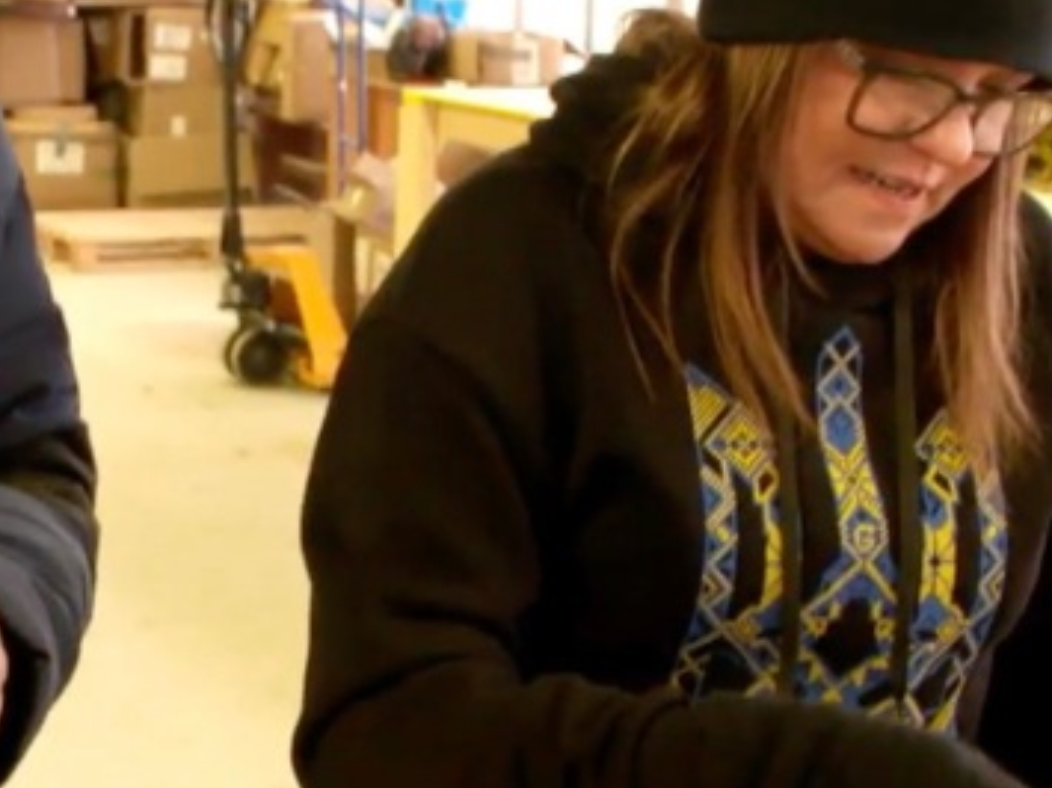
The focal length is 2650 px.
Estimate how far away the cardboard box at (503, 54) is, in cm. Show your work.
Edges: (449, 56), (570, 63)
Actual size ≈ 30.4 cm
Size in pixels = sqrt((570 - 449)^2 + (63 - 56)^2) = 121 px
Depth = focal length * actual size / size in pixels = 2650 * 30.4 / 121 = 665.8 cm
